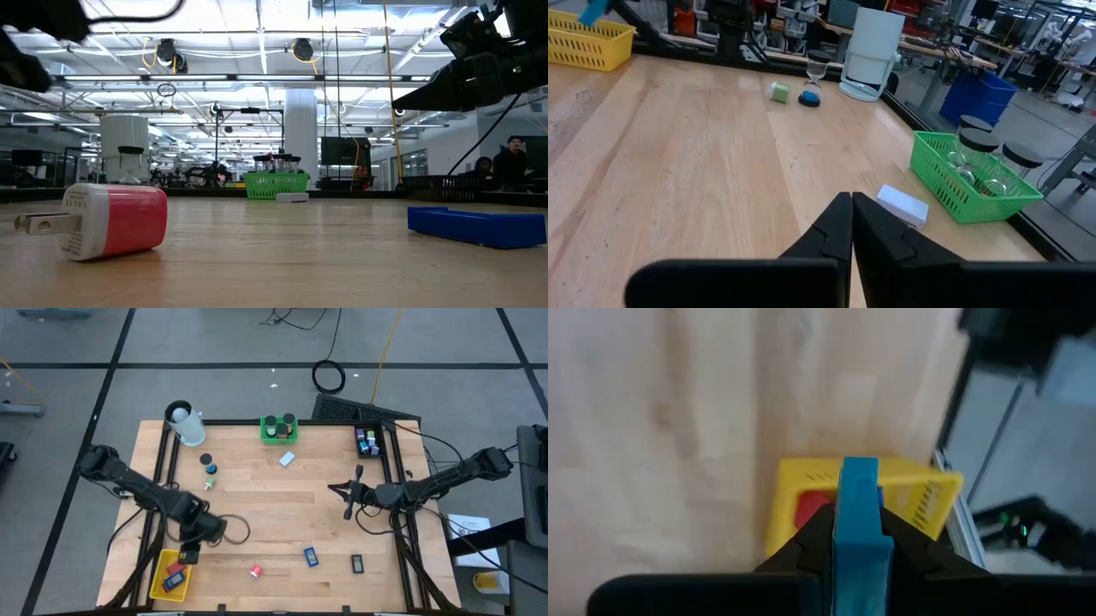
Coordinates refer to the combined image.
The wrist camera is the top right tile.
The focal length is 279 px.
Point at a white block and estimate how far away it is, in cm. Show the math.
Position in the image: (903, 205)
Opposite edges: (877, 193), (926, 218)
Size in the image = √((926 - 877)² + (218 - 193)²) = 55 px
Physical size ≈ 6.3 cm
Distance from the camera = focal length · physical size / size in the image = 279 · 6.3 / 55 = 32.0 cm
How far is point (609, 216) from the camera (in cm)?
24.4
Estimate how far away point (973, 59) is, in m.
2.514
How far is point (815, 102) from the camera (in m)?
0.550
